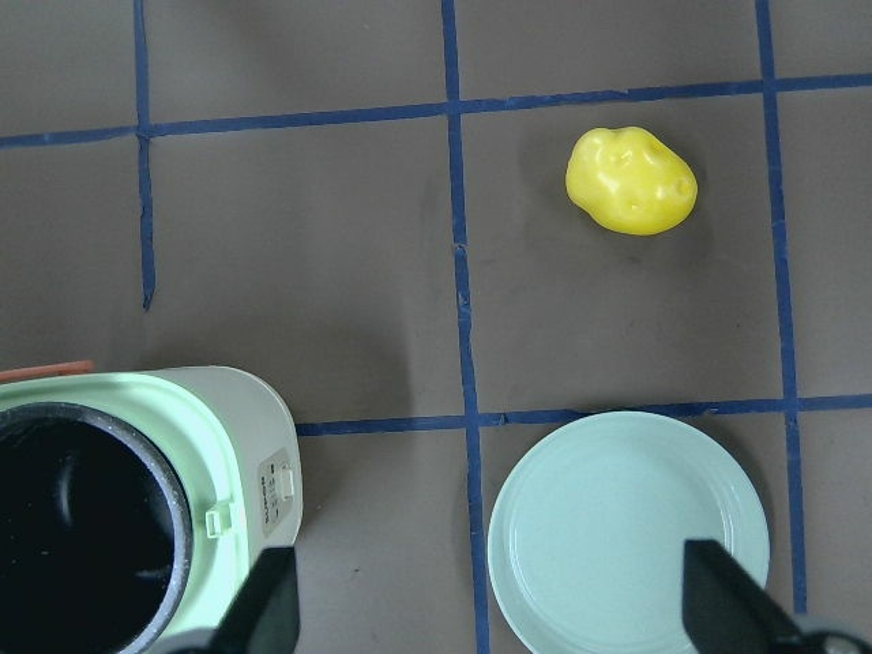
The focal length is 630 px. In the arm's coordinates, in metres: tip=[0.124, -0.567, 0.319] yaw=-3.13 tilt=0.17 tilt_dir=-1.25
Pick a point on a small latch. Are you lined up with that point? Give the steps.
Small latch: pixel (214, 519)
Going straight down, the gripper lands at: (479, 431)
Gap right in the image: about -0.131 m
Gap up in the image: about -0.023 m
Image right, in the arm's axes = (cos(yaw), sin(yaw)) = (cos(-3.13), sin(-3.13)) = (-1.000, -0.012)
Image up, in the arm's axes = (-sin(yaw), cos(yaw)) = (0.012, -1.000)
Move = gap right * image right + gap up * image up = -0.131 * (-1.000, -0.012) + (-0.023) * (0.012, -1.000) = (0.131, 0.025) m
New position = tip + move = (0.124, -0.567) + (0.131, 0.025) = (0.255, -0.542) m
Length of the move = sqrt(0.131^2 + 0.025^2) = 0.133 m
Lined up (within 0.02 m)? 0.133 >= 0.02, so no
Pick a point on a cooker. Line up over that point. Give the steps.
Cooker: pixel (240, 424)
Going straight down, the gripper lands at: (479, 431)
Gap right in the image: about -0.135 m
Gap up in the image: about 0.020 m
Image right, in the arm's axes = (cos(yaw), sin(yaw)) = (cos(-3.13), sin(-3.13)) = (-1.000, -0.012)
Image up, in the arm's axes = (-sin(yaw), cos(yaw)) = (0.012, -1.000)
Move = gap right * image right + gap up * image up = -0.135 * (-1.000, -0.012) + 0.020 * (0.012, -1.000) = (0.135, -0.018) m
New position = tip + move = (0.124, -0.567) + (0.135, -0.018) = (0.259, -0.585) m
Length of the move = sqrt(0.135^2 + (-0.018)^2) = 0.136 m
Lined up to begin with (within 0.02 m)? 0.136 >= 0.02, so no
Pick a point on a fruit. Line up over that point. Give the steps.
Fruit: pixel (631, 181)
Going straight down, the gripper lands at: (479, 431)
Gap right in the image: about 0.107 m
Gap up in the image: about 0.172 m
Image right, in the arm's axes = (cos(yaw), sin(yaw)) = (cos(-3.13), sin(-3.13)) = (-1.000, -0.012)
Image up, in the arm's axes = (-sin(yaw), cos(yaw)) = (0.012, -1.000)
Move = gap right * image right + gap up * image up = 0.107 * (-1.000, -0.012) + 0.172 * (0.012, -1.000) = (-0.105, -0.173) m
New position = tip + move = (0.124, -0.567) + (-0.105, -0.173) = (0.019, -0.740) m
Length of the move = sqrt((-0.105)^2 + (-0.173)^2) = 0.202 m
Lined up to begin with (within 0.02 m)? 0.202 >= 0.02, so no
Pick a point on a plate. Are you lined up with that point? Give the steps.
Plate: pixel (626, 532)
Going straight down, the gripper lands at: (479, 431)
Gap right in the image: about 0.106 m
Gap up in the image: about -0.076 m
Image right, in the arm's axes = (cos(yaw), sin(yaw)) = (cos(-3.13), sin(-3.13)) = (-1.000, -0.012)
Image up, in the arm's axes = (-sin(yaw), cos(yaw)) = (0.012, -1.000)
Move = gap right * image right + gap up * image up = 0.106 * (-1.000, -0.012) + (-0.076) * (0.012, -1.000) = (-0.107, 0.075) m
New position = tip + move = (0.124, -0.567) + (-0.107, 0.075) = (0.017, -0.492) m
Length of the move = sqrt((-0.107)^2 + 0.075^2) = 0.131 m
Lined up (within 0.02 m)? 0.131 >= 0.02, so no
